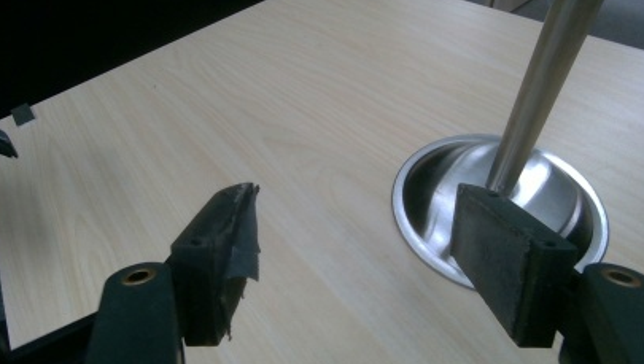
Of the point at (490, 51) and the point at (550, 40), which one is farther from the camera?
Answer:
I'd go with the point at (490, 51).
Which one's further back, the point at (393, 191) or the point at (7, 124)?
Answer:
The point at (7, 124) sits farther back.
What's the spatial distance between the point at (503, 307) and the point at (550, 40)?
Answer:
I get 0.140 m.
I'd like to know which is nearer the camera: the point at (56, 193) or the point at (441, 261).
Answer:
The point at (441, 261) is closer to the camera.
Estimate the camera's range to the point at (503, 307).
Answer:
It's roughly 0.077 m from the lens.
